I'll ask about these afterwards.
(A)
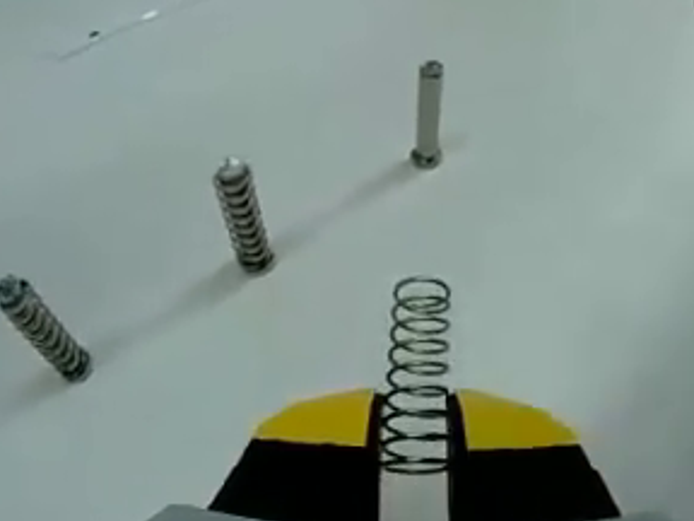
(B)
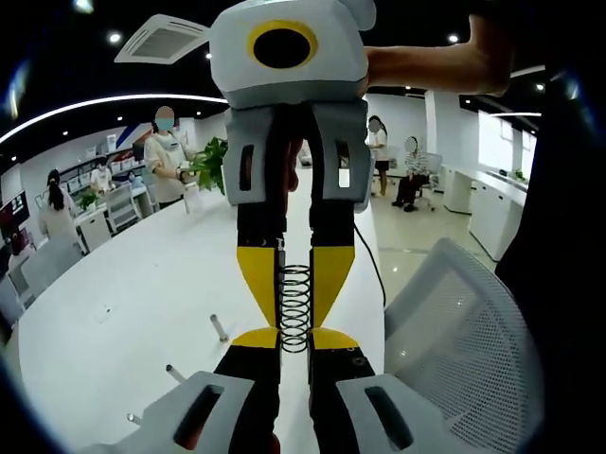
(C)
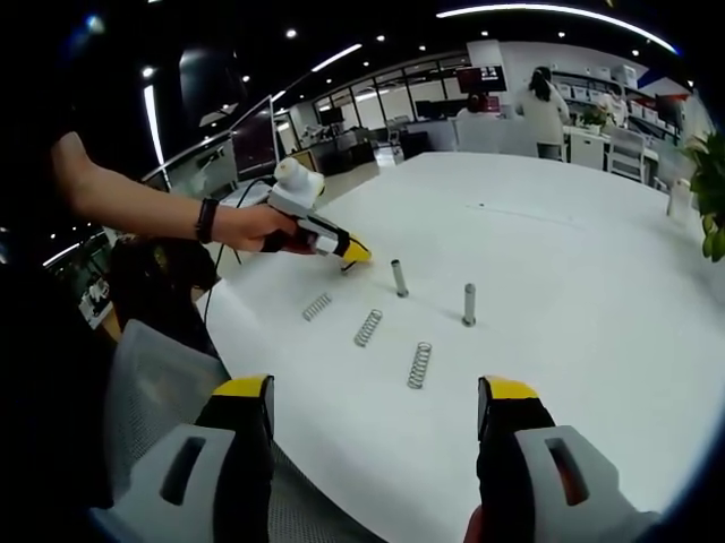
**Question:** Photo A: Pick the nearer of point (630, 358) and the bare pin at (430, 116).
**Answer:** Point (630, 358).

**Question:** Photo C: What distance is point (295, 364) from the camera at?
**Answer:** 289 millimetres.

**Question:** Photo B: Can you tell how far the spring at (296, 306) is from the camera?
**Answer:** 103 millimetres.

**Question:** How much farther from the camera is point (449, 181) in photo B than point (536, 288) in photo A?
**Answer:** 2589 millimetres.

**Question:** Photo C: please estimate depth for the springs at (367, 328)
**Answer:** 310 millimetres.

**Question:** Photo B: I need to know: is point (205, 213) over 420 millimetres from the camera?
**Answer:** Yes.

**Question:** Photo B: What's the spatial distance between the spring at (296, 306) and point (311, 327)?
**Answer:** 15 millimetres.

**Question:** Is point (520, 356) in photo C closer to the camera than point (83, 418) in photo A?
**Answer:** No.

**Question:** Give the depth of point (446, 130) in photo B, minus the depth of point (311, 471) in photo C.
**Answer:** 2889 millimetres.

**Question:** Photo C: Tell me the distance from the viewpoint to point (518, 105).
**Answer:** 1583 millimetres.

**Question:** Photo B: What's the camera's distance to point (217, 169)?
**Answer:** 686 millimetres.

